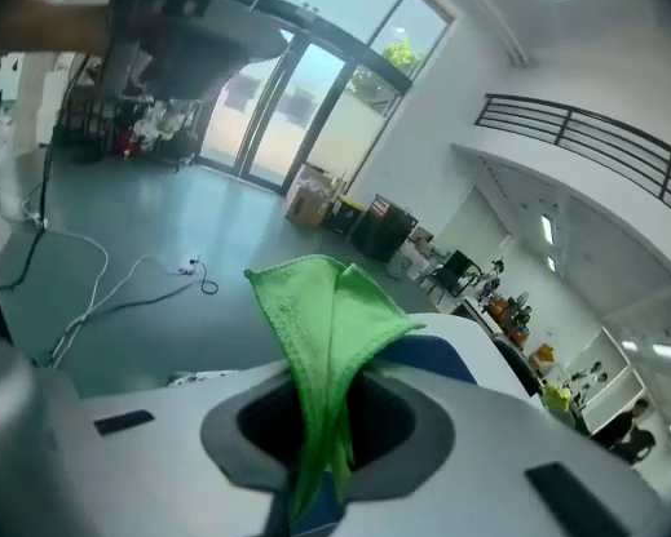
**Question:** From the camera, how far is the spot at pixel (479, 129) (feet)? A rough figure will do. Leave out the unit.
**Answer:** 8

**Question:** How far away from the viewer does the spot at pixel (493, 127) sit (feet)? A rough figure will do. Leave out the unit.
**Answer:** 7

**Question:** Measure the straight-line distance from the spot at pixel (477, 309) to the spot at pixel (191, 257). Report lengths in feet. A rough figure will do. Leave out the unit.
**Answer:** 10

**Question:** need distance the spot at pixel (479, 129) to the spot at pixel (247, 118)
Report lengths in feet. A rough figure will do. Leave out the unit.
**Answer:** 12

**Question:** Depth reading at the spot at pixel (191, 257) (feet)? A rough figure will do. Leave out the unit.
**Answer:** 4

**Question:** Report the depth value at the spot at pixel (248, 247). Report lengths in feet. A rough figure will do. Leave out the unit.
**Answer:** 5

